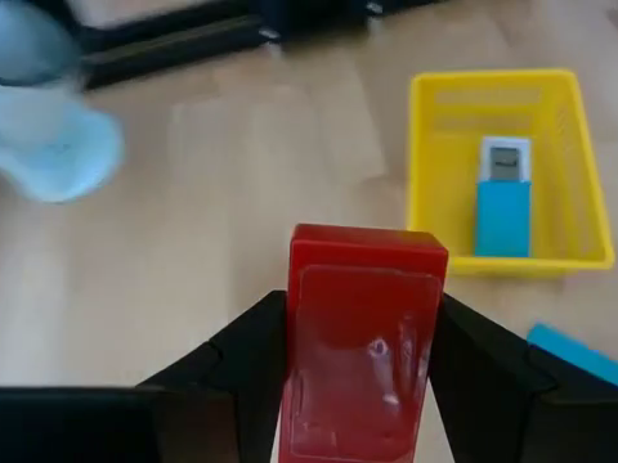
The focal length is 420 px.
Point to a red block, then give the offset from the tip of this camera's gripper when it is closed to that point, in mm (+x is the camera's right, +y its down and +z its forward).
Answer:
(363, 337), offset (0, 2, -23)

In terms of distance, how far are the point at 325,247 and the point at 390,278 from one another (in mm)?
15

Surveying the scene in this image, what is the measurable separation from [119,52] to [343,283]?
49.8cm

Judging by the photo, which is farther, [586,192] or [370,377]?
[586,192]

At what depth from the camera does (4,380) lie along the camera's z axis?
0.33m

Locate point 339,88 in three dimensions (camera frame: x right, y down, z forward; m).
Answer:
(0.029, -0.140, 0.406)

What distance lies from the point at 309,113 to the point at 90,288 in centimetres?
24.9

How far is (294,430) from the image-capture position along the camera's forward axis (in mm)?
92

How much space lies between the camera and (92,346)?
1.076 feet

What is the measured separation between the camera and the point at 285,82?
0.42m

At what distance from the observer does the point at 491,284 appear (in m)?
0.29

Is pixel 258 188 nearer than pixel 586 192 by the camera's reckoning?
No

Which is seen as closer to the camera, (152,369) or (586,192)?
(586,192)

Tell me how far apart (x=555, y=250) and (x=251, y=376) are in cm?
29.9

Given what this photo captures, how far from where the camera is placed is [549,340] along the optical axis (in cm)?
26.0

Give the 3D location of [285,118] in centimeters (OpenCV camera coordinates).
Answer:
(-2.3, -10.8, 40.1)

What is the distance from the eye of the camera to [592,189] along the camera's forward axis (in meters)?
0.26

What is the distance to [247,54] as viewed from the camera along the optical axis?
1.482ft
